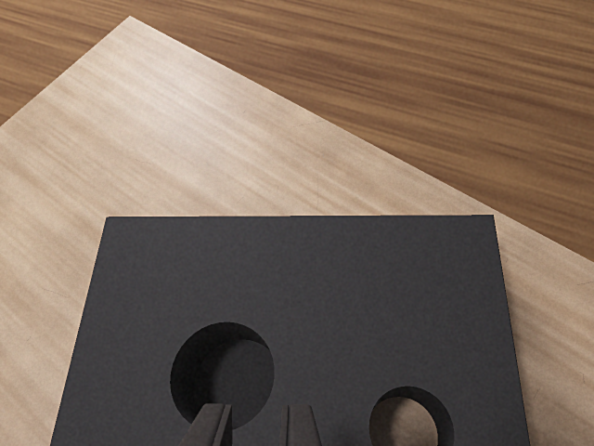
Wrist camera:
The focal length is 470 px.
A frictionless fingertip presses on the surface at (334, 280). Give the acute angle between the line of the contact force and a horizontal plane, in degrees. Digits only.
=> 90
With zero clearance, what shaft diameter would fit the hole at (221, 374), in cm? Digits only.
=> 4.4
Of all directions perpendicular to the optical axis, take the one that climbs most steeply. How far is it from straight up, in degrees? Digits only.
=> 63
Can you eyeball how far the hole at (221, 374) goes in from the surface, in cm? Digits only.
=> 3.4
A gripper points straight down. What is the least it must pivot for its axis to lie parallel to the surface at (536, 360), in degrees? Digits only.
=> 90
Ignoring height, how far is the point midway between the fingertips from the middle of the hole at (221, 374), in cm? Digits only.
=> 3.8
